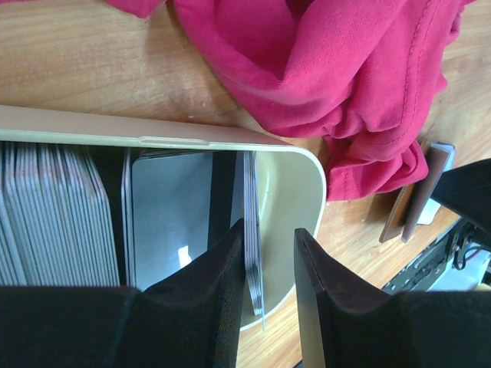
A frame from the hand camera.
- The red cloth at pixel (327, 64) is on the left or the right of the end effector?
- Right, as far as I can tell.
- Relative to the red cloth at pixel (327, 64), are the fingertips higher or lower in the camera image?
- The fingertips are lower in the camera image.
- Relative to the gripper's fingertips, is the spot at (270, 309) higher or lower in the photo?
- The spot at (270, 309) is lower in the photo.
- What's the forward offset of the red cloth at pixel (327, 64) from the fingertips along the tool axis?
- Around 2.8 cm forward.
